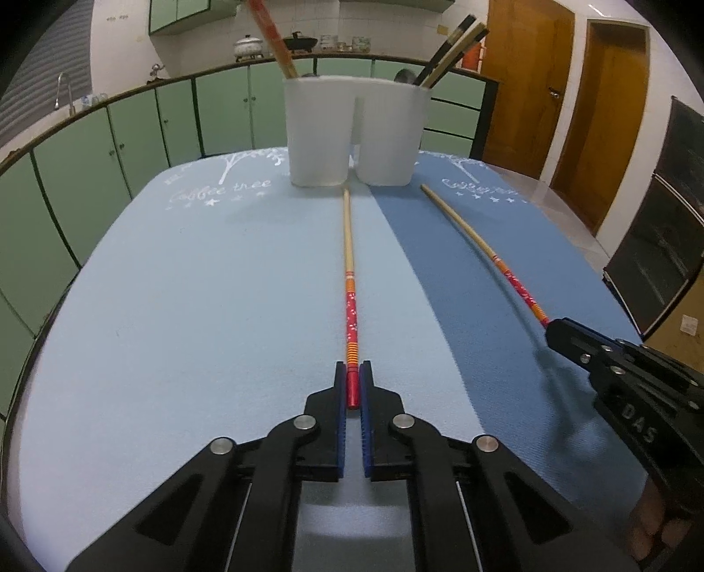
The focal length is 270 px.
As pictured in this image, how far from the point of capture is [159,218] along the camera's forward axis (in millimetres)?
231

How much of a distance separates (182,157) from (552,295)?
2.124 m

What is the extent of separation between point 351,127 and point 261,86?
1.773m

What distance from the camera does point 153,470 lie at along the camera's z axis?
8.5 centimetres

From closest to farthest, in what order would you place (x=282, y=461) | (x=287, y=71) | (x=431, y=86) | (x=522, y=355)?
(x=282, y=461)
(x=522, y=355)
(x=287, y=71)
(x=431, y=86)

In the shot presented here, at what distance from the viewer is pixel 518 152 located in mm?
1912

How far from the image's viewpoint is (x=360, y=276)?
0.182m

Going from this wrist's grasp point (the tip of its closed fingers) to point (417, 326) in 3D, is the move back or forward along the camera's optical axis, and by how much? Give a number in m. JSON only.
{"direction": "forward", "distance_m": 0.027}

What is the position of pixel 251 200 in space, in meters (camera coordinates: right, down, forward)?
(-0.103, -0.101, 0.250)

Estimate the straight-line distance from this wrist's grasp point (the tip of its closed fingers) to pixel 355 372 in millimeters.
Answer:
3

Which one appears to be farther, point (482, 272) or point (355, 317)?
point (482, 272)

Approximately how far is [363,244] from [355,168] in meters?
0.149

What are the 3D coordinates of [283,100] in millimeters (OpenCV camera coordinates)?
(-463, -1336, 1405)

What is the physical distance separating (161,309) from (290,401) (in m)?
0.114

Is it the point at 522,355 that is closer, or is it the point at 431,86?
the point at 522,355

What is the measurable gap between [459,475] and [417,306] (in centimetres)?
11.6

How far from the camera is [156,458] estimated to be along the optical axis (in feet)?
0.296

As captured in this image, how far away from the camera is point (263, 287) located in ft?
0.562

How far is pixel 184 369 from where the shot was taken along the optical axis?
126 mm

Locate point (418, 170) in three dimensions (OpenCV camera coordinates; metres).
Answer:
(0.090, -0.177, 0.331)

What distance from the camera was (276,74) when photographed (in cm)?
125.7

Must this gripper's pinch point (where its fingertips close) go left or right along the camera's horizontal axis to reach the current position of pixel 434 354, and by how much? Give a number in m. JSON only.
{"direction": "right", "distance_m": 0.046}

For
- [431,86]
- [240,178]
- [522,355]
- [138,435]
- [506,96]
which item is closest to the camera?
[138,435]

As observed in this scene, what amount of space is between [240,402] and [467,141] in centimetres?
198.8

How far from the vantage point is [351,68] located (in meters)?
1.223

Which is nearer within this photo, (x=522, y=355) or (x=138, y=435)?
(x=138, y=435)

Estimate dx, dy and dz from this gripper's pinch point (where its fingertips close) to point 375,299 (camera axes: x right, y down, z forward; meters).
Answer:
(0.015, -0.035, 0.040)
